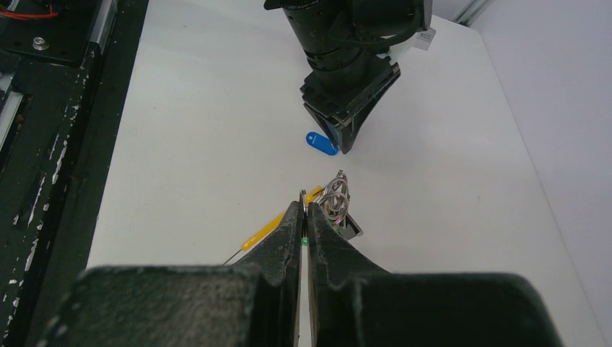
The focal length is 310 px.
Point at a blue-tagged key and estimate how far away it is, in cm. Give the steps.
Position in the image: (317, 140)
Opposite edges: (307, 136), (338, 151)
Size in pixels = sqrt((338 - 307)^2 + (151 - 136)^2) = 34 px
Physical size: about 4.8 cm
Depth = focal length * physical size / size in pixels = 310 * 4.8 / 34 = 43.8 cm
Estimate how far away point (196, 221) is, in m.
0.328
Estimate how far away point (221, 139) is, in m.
0.378
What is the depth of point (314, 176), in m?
0.405
